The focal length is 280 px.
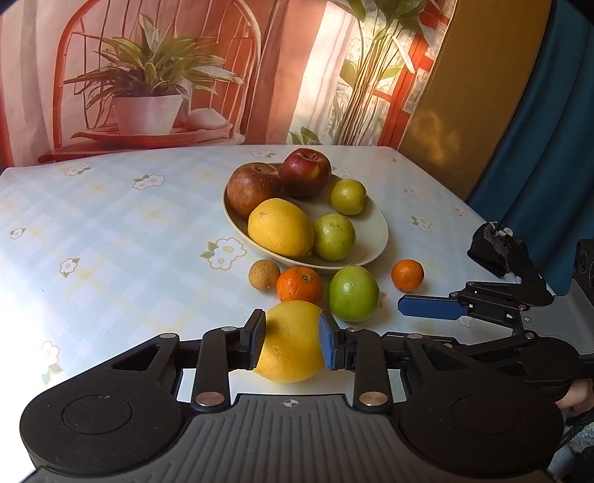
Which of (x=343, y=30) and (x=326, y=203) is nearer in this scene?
(x=326, y=203)

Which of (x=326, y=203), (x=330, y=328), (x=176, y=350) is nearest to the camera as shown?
(x=176, y=350)

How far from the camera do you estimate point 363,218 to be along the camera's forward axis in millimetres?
332

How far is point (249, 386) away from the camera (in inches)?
6.62

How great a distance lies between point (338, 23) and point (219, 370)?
0.623 meters

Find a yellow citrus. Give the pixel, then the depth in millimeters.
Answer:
(291, 341), 143 millimeters

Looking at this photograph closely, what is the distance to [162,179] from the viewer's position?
1.048 ft

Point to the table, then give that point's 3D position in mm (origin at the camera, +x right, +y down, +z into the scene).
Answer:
(111, 222), at (-190, -31, 245)

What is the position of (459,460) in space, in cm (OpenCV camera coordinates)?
(3.2, 4.0, 3.4)

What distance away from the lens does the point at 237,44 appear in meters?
0.389

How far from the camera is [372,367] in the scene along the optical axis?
75mm

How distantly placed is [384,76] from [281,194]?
0.528 m

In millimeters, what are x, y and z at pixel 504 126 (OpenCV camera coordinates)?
(652, -386, 601)

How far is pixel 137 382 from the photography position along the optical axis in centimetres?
6.0

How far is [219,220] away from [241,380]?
0.172 metres

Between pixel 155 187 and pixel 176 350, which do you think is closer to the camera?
pixel 176 350

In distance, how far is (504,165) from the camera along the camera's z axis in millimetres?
631

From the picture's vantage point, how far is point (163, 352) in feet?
0.259

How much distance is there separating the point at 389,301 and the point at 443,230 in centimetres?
20.8
